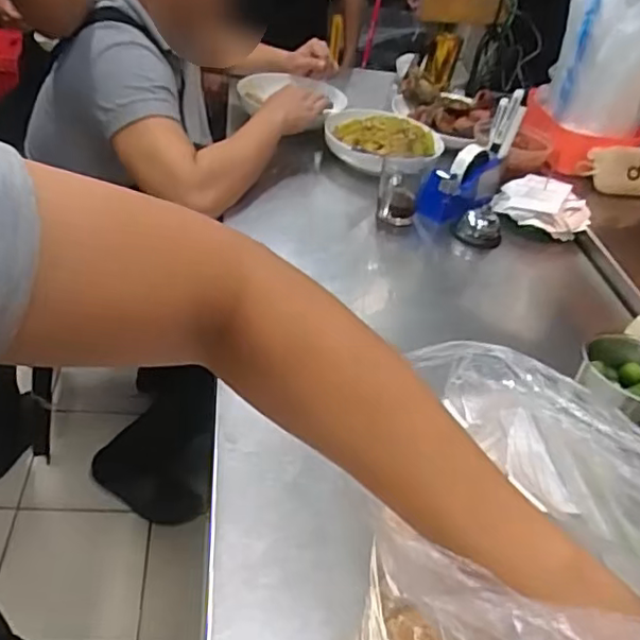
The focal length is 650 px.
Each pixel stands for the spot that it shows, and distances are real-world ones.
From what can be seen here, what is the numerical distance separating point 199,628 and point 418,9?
141.2cm

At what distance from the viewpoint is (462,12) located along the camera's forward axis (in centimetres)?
144.1

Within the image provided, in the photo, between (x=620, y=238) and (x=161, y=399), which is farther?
(x=161, y=399)

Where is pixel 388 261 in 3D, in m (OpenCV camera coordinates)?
(0.116, -0.101, 1.118)

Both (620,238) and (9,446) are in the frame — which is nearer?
(620,238)

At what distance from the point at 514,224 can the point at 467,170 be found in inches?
4.75

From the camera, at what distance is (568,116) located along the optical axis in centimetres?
121.0

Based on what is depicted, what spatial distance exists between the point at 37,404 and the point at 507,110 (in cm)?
125.3

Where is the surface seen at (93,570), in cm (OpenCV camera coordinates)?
(-50.0, 55.2, 142.4)

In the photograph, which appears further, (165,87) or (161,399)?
(161,399)

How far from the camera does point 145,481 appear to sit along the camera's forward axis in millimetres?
1554

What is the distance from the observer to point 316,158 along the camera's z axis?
1.23 metres

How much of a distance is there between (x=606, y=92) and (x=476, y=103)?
26.7 centimetres

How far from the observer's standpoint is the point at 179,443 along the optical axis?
1532 millimetres

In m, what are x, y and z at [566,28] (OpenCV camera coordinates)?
(0.429, -0.512, 1.147)

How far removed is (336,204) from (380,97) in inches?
27.48

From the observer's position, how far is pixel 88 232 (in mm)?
273

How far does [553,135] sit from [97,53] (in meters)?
0.83

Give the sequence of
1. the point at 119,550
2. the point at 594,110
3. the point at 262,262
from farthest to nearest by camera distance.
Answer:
the point at 119,550 → the point at 594,110 → the point at 262,262

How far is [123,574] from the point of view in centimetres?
143.1

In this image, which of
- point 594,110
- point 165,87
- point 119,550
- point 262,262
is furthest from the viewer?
point 119,550

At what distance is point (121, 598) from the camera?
1.39 m

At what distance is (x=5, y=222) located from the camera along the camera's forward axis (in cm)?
21.3
